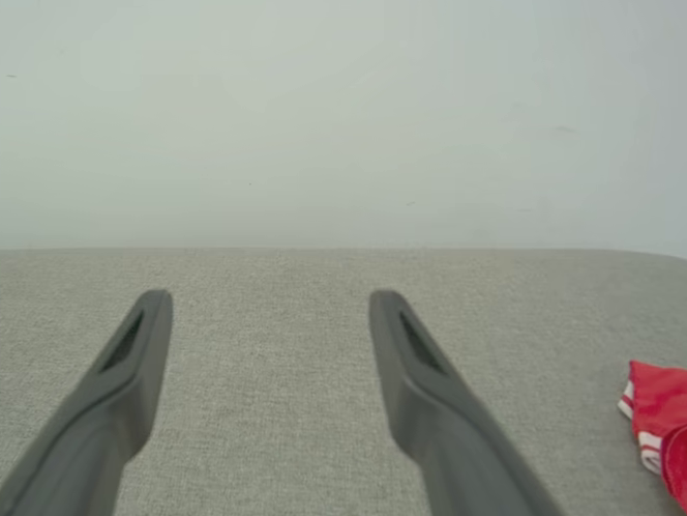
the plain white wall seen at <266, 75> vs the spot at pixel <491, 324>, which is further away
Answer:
plain white wall seen at <266, 75>
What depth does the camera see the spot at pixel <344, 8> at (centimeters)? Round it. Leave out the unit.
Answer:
56
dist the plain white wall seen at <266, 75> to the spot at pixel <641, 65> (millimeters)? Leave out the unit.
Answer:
405
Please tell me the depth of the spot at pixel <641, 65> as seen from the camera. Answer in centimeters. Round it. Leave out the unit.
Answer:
59
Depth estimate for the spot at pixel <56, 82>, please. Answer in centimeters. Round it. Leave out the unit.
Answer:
58
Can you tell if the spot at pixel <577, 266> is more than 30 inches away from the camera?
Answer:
No.
